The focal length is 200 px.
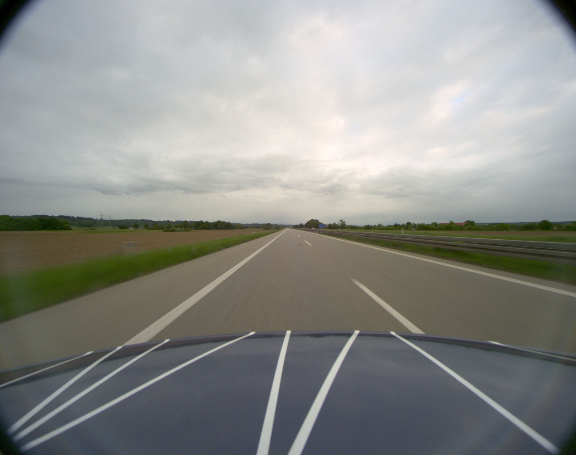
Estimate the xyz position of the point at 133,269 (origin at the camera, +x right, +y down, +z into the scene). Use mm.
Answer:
(-5716, 1458, 7406)

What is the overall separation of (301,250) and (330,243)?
614 centimetres

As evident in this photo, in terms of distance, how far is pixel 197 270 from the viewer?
8469 mm

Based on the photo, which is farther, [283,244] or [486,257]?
[283,244]

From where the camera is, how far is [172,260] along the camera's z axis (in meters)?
9.64

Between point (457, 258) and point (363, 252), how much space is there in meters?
4.48

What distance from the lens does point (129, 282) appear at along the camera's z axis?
673 centimetres

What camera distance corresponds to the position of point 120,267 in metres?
6.99

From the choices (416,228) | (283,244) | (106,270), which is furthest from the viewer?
(416,228)

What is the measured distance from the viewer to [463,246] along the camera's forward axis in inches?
376

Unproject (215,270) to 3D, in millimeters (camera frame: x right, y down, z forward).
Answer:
(-3021, 1682, 8255)

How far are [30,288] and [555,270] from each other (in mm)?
13562

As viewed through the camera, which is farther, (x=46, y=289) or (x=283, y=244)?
(x=283, y=244)

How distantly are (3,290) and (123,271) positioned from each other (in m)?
2.41

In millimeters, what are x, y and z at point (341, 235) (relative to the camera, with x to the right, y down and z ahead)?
(7638, 832, 29595)

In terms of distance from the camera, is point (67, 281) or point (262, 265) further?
point (262, 265)

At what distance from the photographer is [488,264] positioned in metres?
7.56

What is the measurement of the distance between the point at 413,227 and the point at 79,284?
43.1 m

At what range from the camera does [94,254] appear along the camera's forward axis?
2265 cm

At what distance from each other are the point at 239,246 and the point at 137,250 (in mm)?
16609

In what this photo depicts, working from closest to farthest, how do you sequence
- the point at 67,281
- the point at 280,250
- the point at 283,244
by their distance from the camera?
the point at 67,281, the point at 280,250, the point at 283,244

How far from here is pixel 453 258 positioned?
8592 mm

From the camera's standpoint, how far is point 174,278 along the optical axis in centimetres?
722
